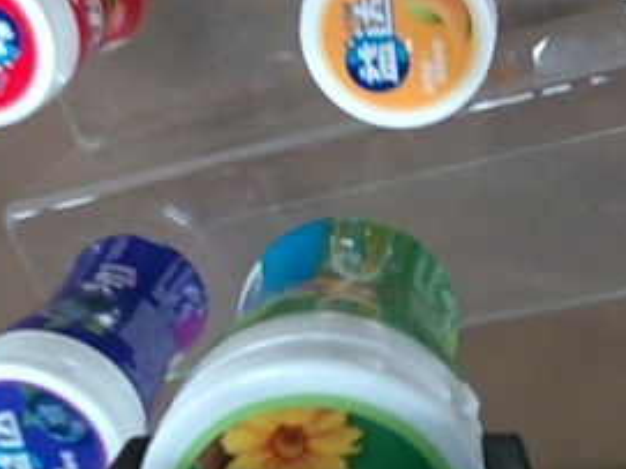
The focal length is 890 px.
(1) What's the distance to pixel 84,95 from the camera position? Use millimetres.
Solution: Close to 465 mm.
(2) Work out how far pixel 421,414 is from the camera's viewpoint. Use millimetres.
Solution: Maybe 128 mm.
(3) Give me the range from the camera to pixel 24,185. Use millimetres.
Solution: The camera is 498 mm from pixel 24,185.
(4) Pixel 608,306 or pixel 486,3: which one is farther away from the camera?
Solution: Pixel 608,306 lies farther out.
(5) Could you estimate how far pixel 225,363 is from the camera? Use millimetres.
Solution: Close to 137 mm.
